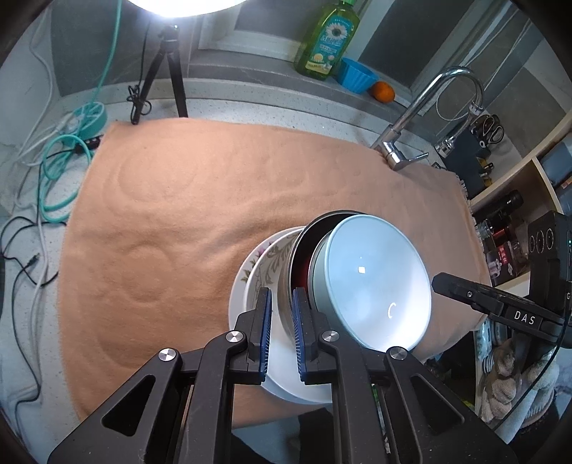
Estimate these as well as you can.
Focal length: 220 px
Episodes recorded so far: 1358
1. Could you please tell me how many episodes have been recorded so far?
1358 episodes
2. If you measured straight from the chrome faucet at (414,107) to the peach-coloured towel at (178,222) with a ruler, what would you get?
47cm.
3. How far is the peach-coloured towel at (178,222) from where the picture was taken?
24cm.
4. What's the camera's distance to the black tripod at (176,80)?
25cm.
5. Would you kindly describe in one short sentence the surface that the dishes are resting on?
The dishes are resting on a flat, peach-coloured covering.
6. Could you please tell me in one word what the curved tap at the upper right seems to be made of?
Metal
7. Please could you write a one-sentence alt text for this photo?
A robot gripper reaches towards a group of bowls and plates near a kitchen tap.
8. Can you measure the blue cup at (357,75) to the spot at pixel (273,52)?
22cm.
